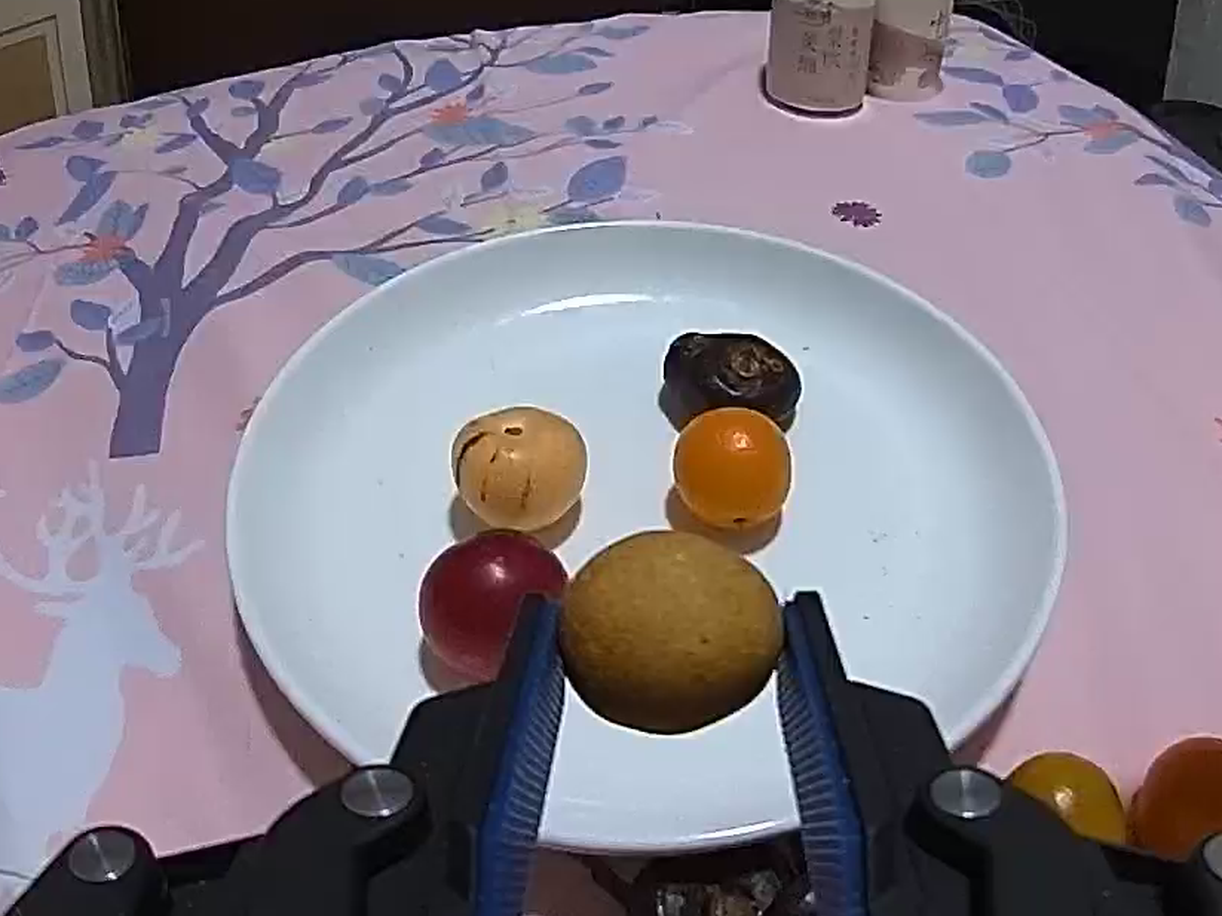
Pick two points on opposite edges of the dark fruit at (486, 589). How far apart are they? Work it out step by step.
Actual size ~ 3.9 cm
Endpoints: (435, 652), (530, 537)
Size in pixels = sqrt((530 - 435)**2 + (652 - 537)**2) = 149 px
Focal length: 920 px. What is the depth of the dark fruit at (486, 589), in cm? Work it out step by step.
Distance = focal length * actual size / size in pixels = 920 * 3.9 / 149 = 24.1 cm
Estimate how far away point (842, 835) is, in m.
0.08
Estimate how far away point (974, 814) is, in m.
0.07
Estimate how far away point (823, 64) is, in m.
0.54
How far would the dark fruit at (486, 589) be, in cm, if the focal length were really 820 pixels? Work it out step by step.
Distance = focal length * actual size / size in pixels = 820 * 3.9 / 149 = 21.5 cm
